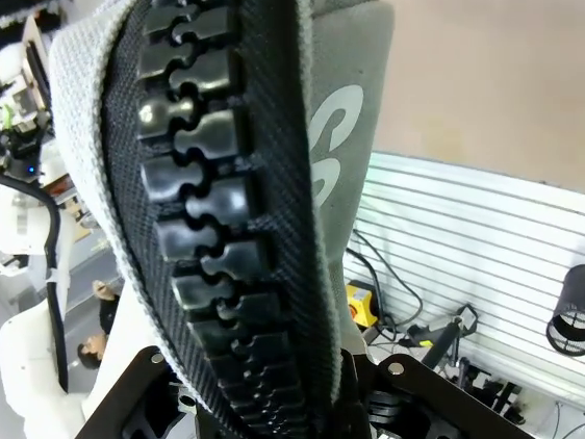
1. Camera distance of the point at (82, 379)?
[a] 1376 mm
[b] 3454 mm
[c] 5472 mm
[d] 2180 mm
[b]
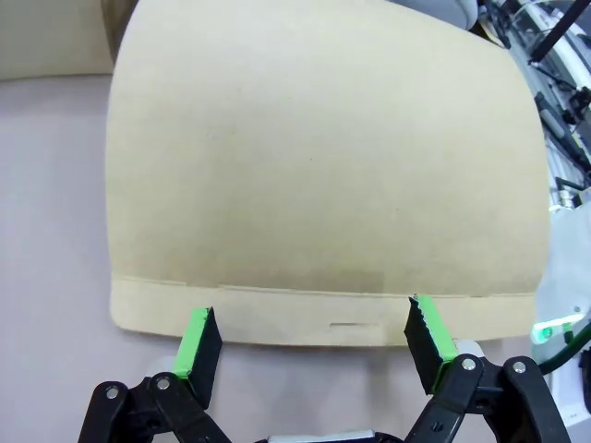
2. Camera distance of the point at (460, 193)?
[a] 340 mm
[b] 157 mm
[b]
